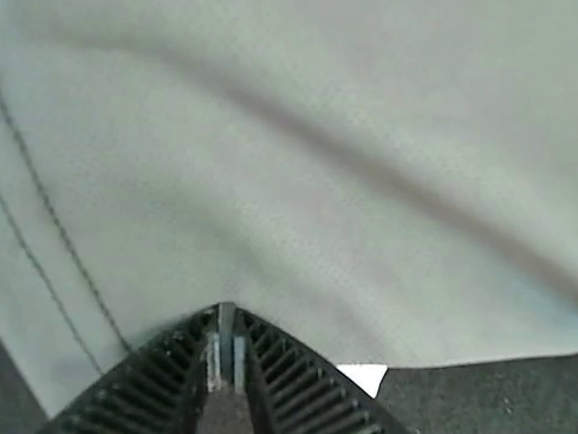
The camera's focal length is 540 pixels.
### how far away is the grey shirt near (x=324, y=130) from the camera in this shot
13.6 centimetres

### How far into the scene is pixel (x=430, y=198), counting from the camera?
14.8 centimetres

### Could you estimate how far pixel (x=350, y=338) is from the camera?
16.2 centimetres

